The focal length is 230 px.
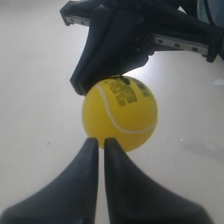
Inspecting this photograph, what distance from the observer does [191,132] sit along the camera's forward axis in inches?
14.57

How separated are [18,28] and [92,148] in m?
0.650

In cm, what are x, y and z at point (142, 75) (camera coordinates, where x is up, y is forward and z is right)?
(7.8, 48.9, 6.5)

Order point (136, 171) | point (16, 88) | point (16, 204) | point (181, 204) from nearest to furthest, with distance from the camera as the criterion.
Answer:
point (181, 204)
point (136, 171)
point (16, 204)
point (16, 88)

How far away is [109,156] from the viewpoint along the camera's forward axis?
0.307 feet

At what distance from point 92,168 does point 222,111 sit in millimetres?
382

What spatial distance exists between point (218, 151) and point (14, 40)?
53.2cm

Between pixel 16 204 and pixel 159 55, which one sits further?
pixel 159 55

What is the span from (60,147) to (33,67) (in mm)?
236

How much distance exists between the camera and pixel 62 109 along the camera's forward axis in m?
0.391

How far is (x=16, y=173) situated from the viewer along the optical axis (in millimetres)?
295

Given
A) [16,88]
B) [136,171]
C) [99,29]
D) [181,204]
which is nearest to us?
[181,204]

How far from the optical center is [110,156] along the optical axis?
0.306 feet

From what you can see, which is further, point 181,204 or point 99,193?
point 99,193

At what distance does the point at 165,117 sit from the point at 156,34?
0.709ft

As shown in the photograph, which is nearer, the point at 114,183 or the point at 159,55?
the point at 114,183

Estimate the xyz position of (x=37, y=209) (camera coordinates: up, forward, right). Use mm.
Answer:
(-23, 55, -18)

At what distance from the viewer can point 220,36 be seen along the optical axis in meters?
0.178

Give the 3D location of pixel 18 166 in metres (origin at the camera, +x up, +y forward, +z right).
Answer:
(-0.071, 0.304, -0.124)

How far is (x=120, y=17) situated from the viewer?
0.624 feet

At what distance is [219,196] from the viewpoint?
29.1 centimetres

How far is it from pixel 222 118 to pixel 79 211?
394 millimetres

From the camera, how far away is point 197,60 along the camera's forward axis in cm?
54.7
